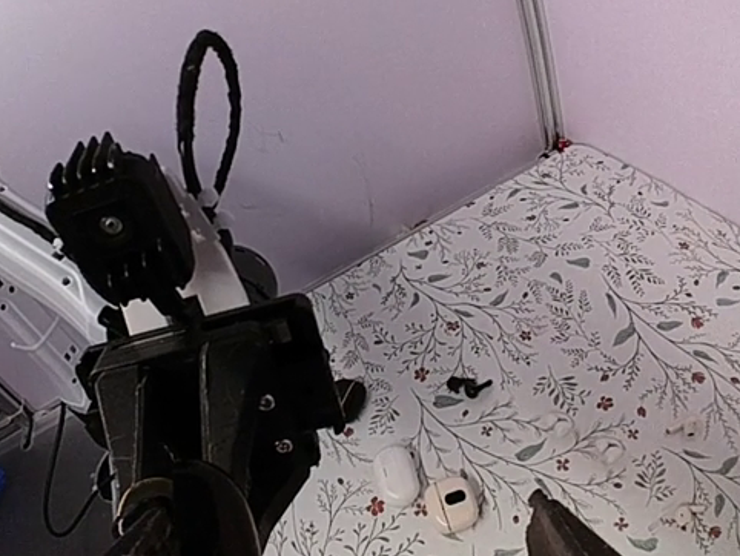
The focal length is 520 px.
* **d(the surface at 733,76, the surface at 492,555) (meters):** 0.574
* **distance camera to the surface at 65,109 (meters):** 0.549
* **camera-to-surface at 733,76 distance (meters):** 0.478
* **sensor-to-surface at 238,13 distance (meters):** 0.584
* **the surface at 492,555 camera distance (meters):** 0.411
